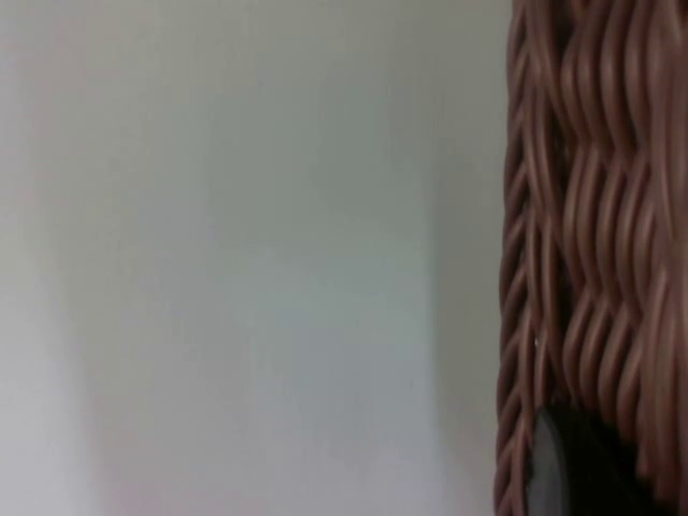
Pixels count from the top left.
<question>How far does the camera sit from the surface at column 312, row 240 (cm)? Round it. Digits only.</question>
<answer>23</answer>
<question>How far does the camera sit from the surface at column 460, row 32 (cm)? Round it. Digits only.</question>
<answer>24</answer>
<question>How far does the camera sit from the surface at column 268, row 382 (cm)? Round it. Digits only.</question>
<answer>23</answer>
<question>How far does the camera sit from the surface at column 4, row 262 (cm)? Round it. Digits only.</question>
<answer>19</answer>
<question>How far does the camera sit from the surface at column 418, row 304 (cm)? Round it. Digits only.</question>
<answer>25</answer>
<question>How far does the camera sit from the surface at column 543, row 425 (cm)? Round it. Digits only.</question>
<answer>13</answer>
